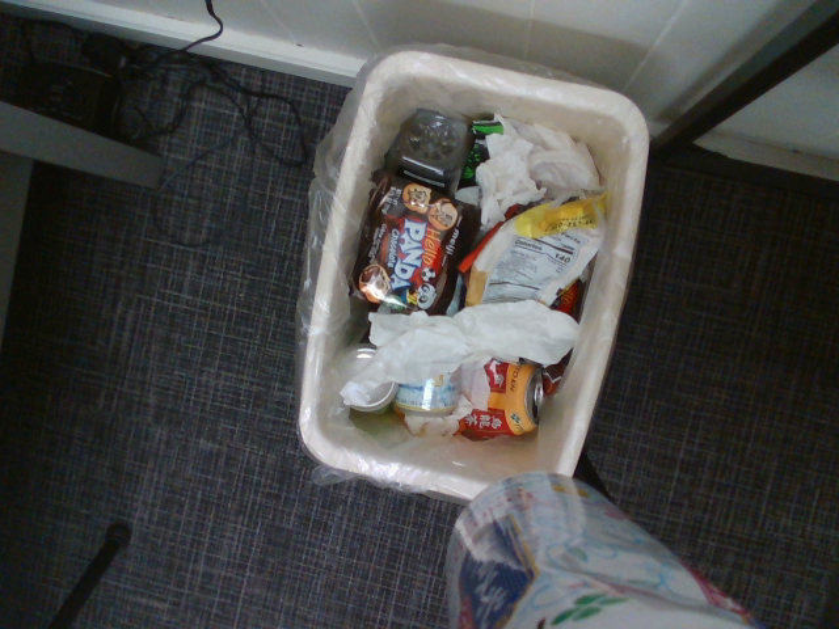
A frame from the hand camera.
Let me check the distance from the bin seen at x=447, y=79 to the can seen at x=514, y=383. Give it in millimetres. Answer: 269 millimetres
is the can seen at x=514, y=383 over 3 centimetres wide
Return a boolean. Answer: True
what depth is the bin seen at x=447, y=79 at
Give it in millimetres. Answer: 641 millimetres
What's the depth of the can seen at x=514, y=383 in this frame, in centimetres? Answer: 71.3 centimetres
